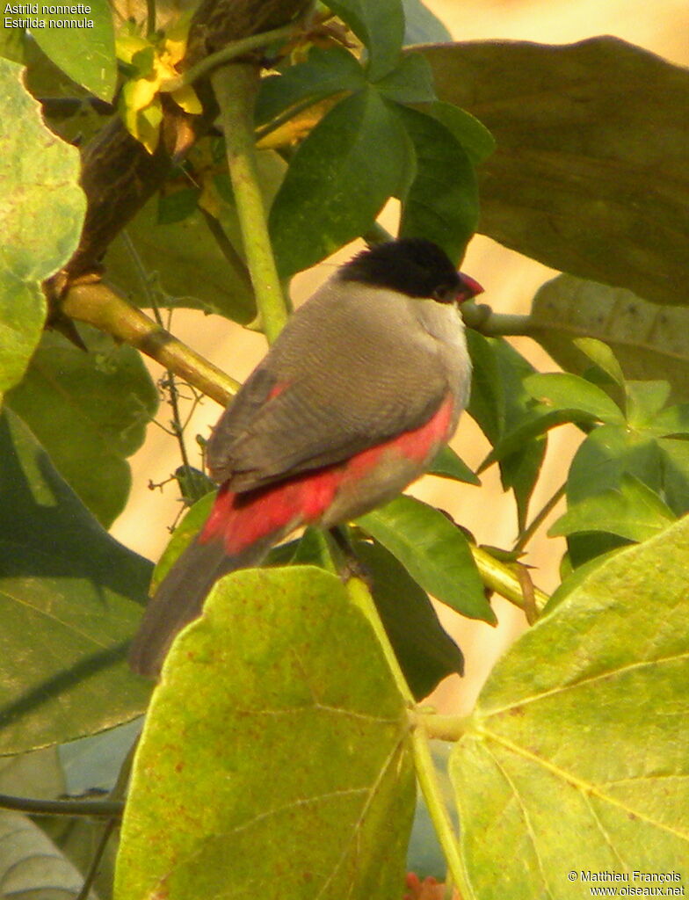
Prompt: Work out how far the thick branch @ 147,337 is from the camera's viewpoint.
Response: Around 39.0cm.

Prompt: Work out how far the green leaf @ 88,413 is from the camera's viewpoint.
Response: Around 47.6cm.

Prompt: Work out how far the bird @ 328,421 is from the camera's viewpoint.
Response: Around 44.3cm.

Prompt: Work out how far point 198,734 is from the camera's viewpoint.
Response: Around 29.7cm.

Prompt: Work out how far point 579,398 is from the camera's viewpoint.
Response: Around 40.8cm.

